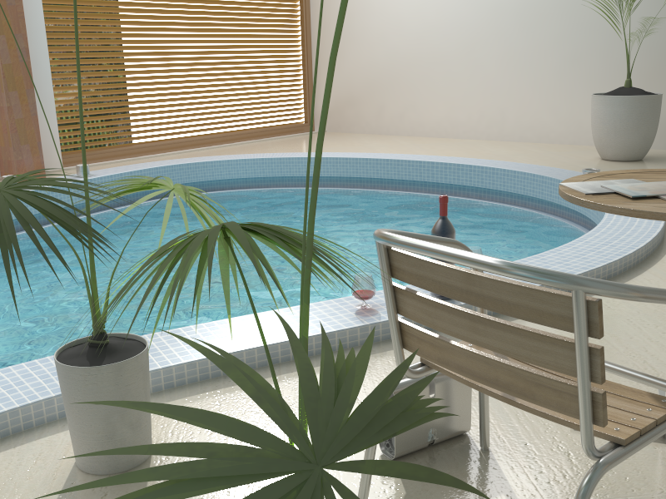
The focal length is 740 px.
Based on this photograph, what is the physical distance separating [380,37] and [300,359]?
9.72 m

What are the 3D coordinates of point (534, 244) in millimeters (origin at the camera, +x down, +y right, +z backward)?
(-33, 1441, -5251)

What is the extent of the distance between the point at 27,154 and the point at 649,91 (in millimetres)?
6467

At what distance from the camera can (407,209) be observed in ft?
21.5

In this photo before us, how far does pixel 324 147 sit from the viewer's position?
9070 millimetres

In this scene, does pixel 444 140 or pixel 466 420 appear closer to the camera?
pixel 466 420

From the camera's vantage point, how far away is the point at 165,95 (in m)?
9.22

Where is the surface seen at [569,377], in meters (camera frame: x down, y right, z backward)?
(0.29, 0.54, -1.68)

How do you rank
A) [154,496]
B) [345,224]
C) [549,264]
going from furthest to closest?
[345,224], [549,264], [154,496]

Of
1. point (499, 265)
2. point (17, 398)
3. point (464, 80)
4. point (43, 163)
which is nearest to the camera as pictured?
point (499, 265)

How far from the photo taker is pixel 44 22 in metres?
7.37

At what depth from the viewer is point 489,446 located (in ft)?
6.84

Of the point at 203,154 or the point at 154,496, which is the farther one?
the point at 203,154

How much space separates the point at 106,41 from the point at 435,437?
756 centimetres

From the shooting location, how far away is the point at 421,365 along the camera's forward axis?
179 cm

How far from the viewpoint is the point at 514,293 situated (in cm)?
135

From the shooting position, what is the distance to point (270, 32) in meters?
10.5

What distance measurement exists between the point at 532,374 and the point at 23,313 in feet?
11.3

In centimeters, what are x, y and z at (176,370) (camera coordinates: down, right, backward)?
(41, -53, -252)

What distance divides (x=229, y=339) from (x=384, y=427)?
80.6 inches

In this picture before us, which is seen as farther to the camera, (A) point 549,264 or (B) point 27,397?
(A) point 549,264

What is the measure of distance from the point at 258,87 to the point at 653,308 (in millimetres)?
8056

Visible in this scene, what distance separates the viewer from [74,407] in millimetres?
1955
